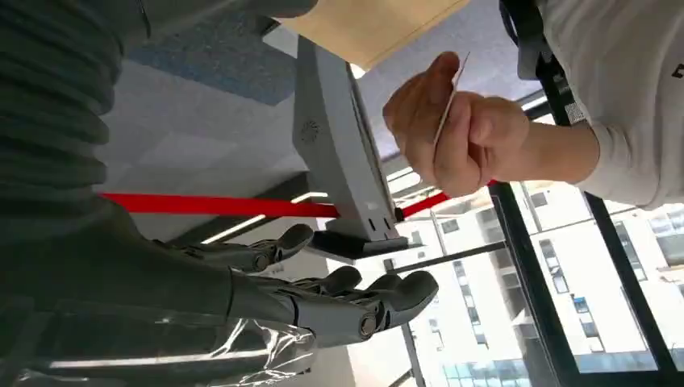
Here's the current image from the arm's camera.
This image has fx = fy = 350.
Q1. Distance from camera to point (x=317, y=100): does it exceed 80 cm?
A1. yes

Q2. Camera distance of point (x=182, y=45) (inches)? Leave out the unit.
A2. 56.3

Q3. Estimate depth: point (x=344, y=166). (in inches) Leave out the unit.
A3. 48.9

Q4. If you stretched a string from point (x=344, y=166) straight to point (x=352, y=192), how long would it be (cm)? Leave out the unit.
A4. 10.2

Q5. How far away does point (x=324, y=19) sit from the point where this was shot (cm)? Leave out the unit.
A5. 45.8

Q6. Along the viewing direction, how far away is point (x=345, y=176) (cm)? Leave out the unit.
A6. 121.8

